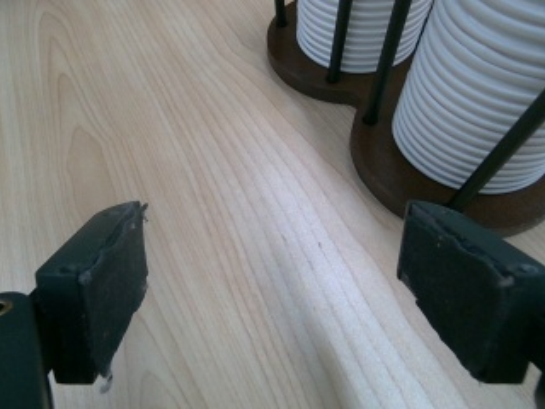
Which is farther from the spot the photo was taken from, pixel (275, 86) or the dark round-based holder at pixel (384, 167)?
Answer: pixel (275, 86)
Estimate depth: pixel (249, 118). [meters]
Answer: It's roughly 0.23 meters from the lens.
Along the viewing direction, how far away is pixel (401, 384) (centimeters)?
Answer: Approximately 15 centimeters.
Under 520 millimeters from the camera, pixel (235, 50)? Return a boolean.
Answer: True
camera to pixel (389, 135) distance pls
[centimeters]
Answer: Looks like 20 centimeters.
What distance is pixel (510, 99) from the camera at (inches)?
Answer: The camera is 5 inches from pixel (510, 99).
